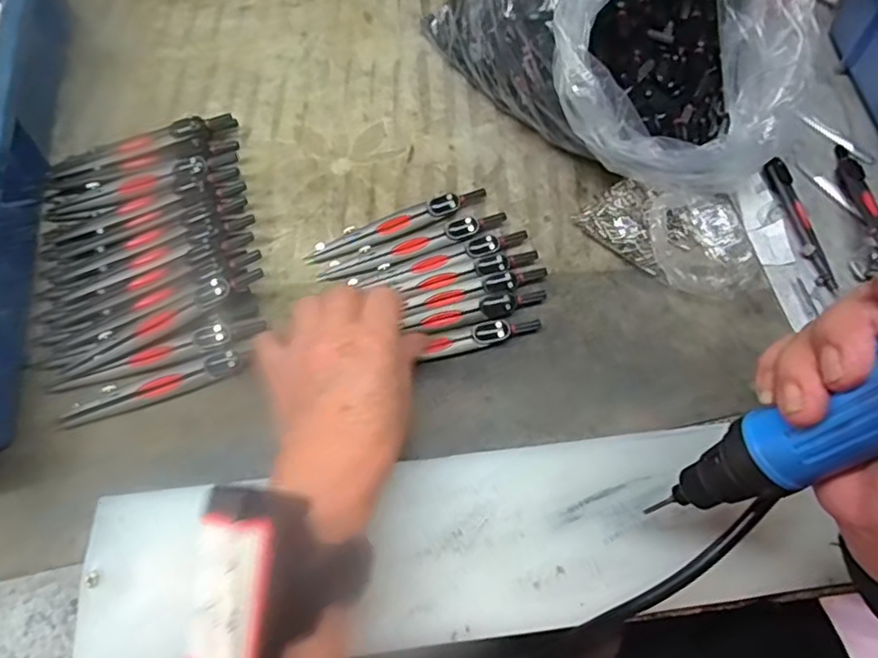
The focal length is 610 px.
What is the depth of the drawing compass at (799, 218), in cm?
43.0
